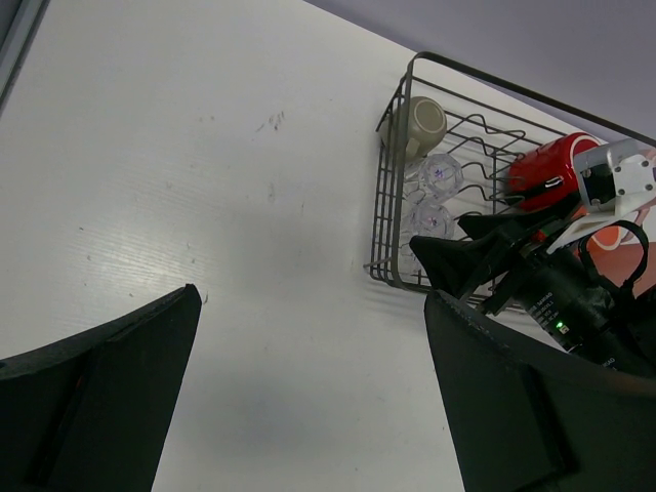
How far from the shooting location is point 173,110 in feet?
1.392

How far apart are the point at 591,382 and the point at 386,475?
43.8 centimetres

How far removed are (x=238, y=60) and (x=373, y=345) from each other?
1.188 feet

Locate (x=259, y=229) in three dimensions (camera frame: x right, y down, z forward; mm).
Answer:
(-72, -21, 435)

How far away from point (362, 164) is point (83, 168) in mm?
300

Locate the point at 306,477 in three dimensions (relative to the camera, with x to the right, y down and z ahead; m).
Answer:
(-0.020, 0.234, 0.408)

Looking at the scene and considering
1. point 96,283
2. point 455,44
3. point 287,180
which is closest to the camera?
point 96,283

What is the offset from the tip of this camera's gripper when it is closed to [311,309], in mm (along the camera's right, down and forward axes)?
(-11, 48, 291)

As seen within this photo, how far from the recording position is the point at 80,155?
0.386 meters

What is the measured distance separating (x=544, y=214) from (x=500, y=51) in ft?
1.008

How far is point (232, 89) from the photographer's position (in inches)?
17.76

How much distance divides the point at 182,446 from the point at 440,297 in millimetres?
341

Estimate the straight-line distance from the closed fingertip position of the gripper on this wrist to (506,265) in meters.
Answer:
0.201

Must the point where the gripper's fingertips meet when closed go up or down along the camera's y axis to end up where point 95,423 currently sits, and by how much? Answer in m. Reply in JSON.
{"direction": "down", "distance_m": 0.020}

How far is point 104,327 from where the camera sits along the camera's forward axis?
0.339 ft

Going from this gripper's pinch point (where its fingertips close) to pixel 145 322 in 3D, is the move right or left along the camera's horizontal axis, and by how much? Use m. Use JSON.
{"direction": "left", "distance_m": 0.043}

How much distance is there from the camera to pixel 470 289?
0.312 meters

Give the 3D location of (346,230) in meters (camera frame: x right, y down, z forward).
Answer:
(0.024, -0.022, 0.470)

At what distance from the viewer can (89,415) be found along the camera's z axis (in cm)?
8.3

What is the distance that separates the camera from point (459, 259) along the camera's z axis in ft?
1.048

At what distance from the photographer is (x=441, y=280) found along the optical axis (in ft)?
1.114

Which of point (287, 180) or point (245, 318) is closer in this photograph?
point (245, 318)

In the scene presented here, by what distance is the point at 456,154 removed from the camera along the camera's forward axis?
1.795 ft

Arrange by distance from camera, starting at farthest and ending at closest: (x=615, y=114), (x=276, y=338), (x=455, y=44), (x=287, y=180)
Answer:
(x=615, y=114) > (x=455, y=44) > (x=287, y=180) > (x=276, y=338)

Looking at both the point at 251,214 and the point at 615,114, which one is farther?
the point at 615,114

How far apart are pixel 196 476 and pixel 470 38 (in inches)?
23.54

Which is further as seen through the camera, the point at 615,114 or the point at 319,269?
the point at 615,114
